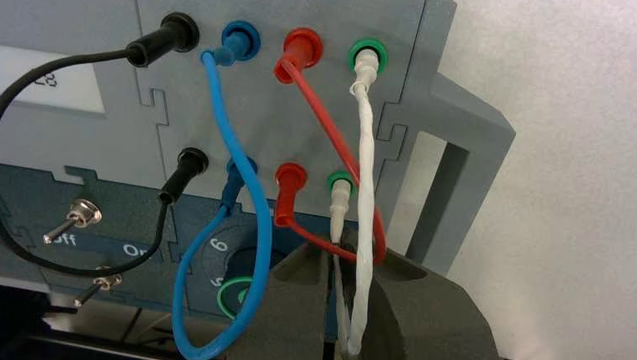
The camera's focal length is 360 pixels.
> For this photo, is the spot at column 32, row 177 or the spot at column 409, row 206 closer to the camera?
spot at column 32, row 177
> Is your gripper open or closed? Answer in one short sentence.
It looks nearly closed, with only a narrow gap between the jaws.
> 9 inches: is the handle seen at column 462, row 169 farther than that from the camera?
No.
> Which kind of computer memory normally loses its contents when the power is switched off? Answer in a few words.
RAM, or volatile memory
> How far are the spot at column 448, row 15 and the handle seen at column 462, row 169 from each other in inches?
2.5
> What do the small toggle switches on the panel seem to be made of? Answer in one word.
Metal
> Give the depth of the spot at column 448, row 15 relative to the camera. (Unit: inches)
4.6
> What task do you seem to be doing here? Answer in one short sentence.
I seem to be handling the coloured cables plugged into a panel, probably to plug in or unplug one.
